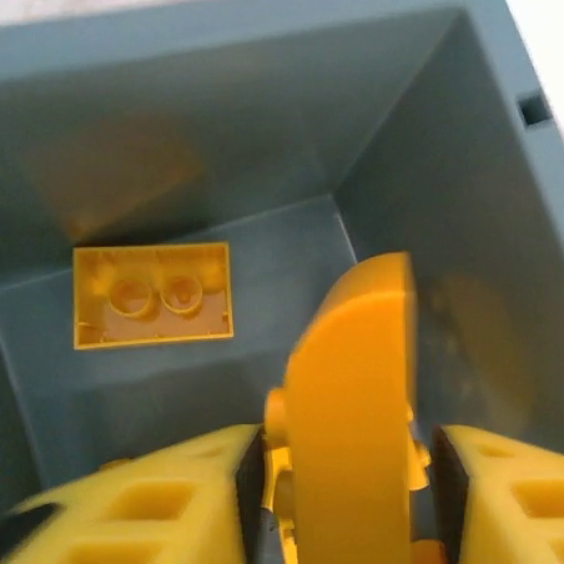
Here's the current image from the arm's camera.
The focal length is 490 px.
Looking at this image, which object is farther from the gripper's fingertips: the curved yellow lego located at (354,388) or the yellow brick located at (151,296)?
The yellow brick.
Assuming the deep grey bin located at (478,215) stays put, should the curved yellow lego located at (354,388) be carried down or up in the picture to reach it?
Up.
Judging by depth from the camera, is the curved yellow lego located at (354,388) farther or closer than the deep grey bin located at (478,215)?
Closer.
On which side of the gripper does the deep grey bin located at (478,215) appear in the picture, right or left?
Right.
